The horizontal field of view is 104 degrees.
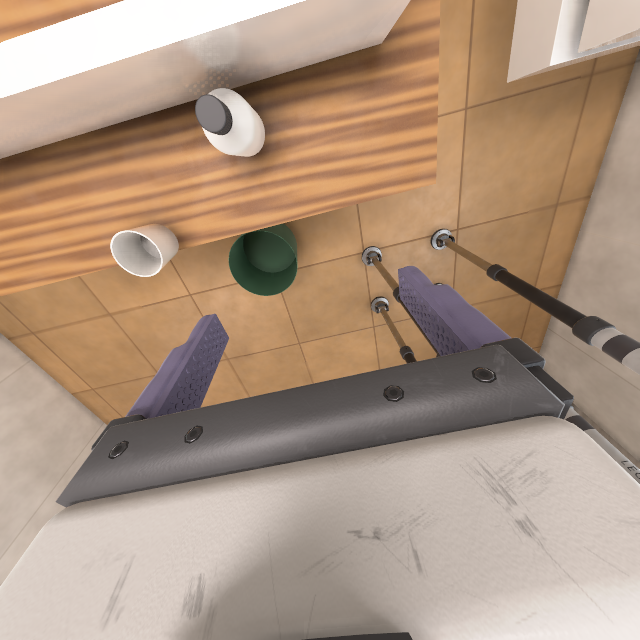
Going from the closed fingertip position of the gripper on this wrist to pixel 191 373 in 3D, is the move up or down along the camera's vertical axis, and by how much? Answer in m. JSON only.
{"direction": "down", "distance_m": 0.034}

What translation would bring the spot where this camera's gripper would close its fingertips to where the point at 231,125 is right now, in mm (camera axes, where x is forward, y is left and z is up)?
(82, 76, 174)

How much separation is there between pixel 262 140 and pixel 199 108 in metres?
0.132

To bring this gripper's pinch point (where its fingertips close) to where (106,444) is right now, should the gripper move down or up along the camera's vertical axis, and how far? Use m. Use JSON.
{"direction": "down", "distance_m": 0.042}

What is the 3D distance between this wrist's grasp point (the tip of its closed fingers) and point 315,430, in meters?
0.103

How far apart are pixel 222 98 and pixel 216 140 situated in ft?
0.116

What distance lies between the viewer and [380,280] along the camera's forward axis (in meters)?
1.291

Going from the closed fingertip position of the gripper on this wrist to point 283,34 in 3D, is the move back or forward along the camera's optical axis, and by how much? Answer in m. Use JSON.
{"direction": "forward", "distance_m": 0.068}

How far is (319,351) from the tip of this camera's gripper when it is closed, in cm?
138.3

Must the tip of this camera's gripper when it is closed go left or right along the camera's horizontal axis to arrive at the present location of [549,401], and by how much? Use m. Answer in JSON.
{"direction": "right", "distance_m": 0.052}

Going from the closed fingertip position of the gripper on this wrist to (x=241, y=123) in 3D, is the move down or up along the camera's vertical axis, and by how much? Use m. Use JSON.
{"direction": "up", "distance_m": 0.188}

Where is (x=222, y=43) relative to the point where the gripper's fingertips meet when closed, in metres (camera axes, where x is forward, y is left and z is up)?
(0.056, 0.074, 0.223)

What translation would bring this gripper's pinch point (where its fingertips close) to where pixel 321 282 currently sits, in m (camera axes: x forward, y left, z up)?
(1.124, -0.015, 0.184)

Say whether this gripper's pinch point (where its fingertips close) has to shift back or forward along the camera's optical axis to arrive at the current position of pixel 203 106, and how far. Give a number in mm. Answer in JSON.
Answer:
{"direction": "forward", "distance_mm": 57}

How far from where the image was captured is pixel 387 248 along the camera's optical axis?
1203 millimetres

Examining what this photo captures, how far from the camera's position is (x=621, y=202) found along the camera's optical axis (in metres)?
1.025

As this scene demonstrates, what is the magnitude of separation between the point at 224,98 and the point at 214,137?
3.4 centimetres

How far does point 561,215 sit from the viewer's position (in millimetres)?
1170

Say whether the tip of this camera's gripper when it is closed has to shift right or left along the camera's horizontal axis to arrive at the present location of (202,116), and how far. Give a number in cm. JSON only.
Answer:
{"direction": "left", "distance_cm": 9.3}

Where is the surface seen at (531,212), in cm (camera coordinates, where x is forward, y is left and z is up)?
(115.4, -98.2, 49.9)
